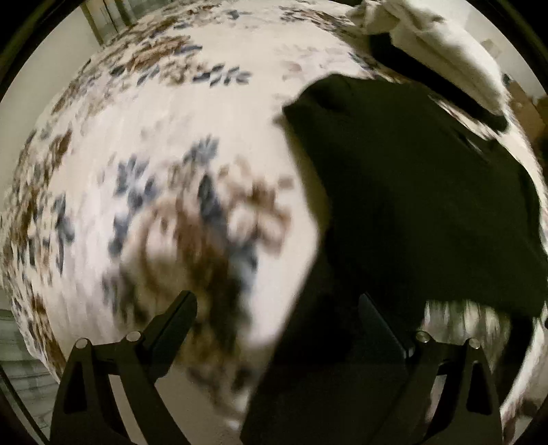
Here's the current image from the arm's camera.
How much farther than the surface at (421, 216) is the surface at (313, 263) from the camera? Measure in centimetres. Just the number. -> 4.4
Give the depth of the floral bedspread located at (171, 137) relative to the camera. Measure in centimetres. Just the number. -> 20.8
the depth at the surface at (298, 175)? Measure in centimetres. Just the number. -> 19.2
